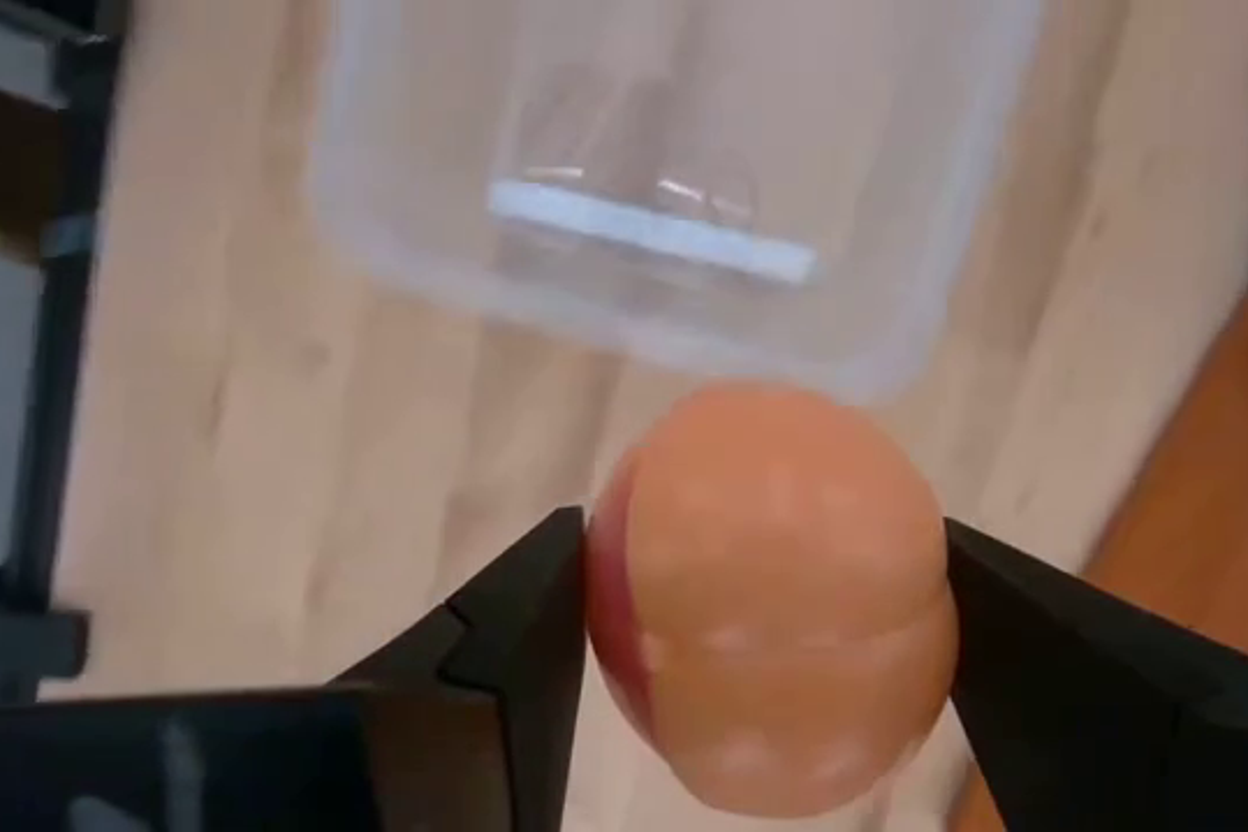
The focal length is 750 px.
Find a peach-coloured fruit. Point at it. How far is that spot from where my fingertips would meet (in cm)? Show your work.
Where the fingertips would meet: pixel (753, 551), depth ≈ 10.9 cm
Peach-coloured fruit: pixel (772, 594), depth ≈ 8.4 cm
Forward = object depth − fingertip depth = 8.4 − 10.9 = -2.5 cm
Right of the fingertips ≈ 0.0 cm
Down from the fingertips ≈ 0.1 cm
Total distance = √(forward² + right² + down²) = √((-2.5)² + 0.0² + 0.1²) = 2.5 cm
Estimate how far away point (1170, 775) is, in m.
0.061
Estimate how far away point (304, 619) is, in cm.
28.7
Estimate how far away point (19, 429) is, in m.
0.287
